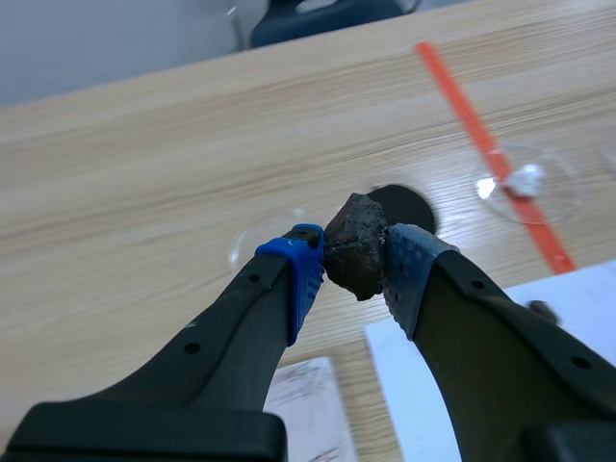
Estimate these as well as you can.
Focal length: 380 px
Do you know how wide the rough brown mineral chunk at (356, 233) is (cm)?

2.0cm

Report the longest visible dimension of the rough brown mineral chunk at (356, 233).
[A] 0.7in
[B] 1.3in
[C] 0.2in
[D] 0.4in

B

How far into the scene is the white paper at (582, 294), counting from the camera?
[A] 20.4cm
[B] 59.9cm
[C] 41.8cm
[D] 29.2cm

D

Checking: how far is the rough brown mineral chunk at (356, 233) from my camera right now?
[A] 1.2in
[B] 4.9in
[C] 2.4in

B

